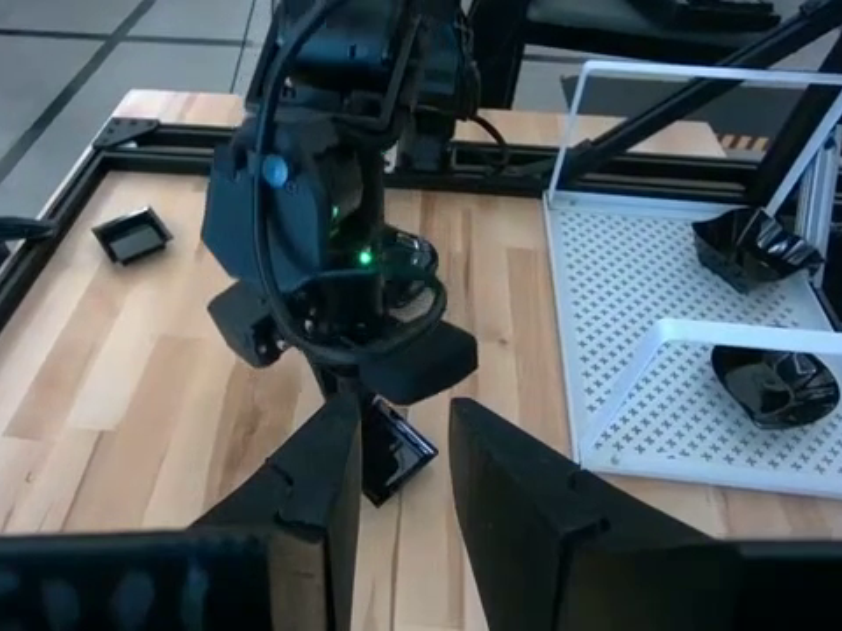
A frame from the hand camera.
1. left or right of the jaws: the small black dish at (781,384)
right
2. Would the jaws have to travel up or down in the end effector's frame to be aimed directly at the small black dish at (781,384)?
down
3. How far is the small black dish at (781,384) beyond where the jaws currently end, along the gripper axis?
~28.4 centimeters
